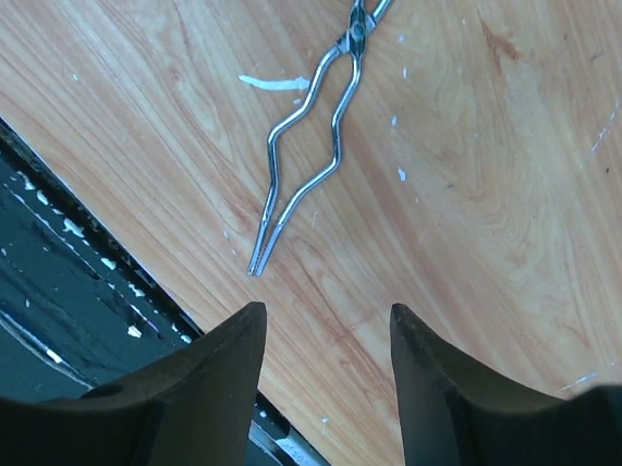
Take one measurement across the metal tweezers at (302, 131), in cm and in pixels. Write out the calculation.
Real size ≈ 3.0 cm
Edge pixels: (277, 124), (341, 144)
Size in pixels = √((341 − 277)² + (144 − 124)²) = 67 px
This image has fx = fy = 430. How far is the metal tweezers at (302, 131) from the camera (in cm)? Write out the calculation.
Distance = focal length × real size / size in pixels = 430 × 3.0 / 67 = 19.3 cm
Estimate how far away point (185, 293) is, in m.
0.226
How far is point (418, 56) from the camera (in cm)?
18.7
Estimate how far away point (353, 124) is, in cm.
19.7
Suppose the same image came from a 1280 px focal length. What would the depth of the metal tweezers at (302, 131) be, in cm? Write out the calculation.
Distance = focal length × real size / size in pixels = 1280 × 3.0 / 67 = 57.3 cm
